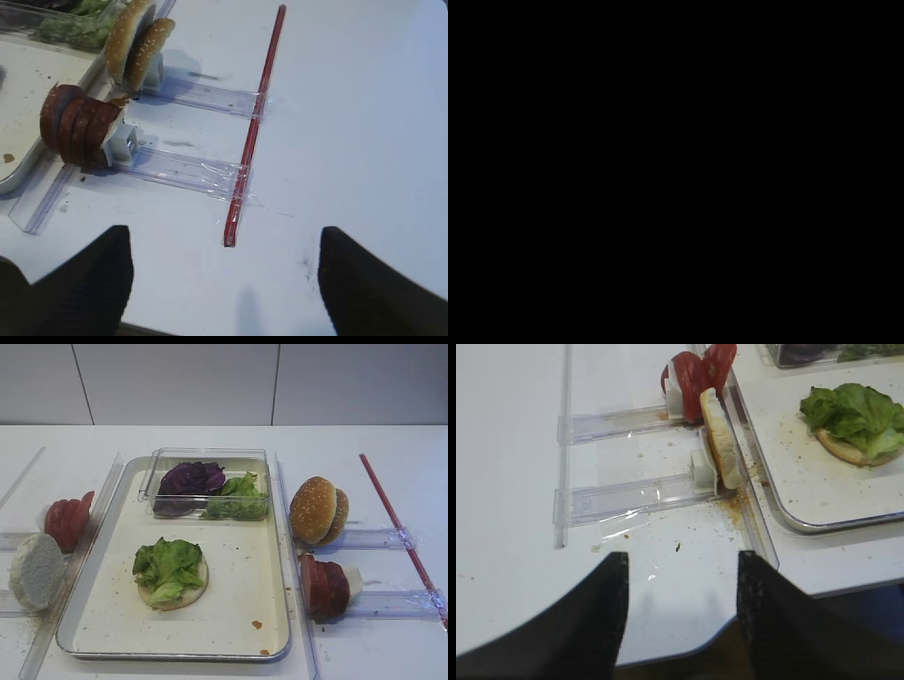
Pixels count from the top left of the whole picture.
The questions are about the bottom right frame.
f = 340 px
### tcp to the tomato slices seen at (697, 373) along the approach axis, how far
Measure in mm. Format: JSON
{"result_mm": 305}

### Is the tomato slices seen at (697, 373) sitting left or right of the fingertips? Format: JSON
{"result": "right"}

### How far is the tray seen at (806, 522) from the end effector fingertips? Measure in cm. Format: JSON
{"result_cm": 23.7}

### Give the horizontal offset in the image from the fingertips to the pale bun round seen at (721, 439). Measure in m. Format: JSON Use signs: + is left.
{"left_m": -0.039}

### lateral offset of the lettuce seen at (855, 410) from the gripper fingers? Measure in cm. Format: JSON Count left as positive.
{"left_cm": -17.8}

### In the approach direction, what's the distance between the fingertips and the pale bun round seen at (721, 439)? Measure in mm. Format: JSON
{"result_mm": 214}

